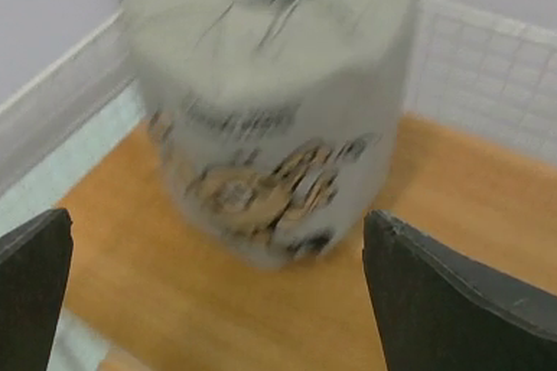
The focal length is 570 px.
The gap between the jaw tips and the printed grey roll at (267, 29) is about 0.064m.
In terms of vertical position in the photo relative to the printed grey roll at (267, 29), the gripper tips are further down.
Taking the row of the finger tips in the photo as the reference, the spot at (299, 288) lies below it.
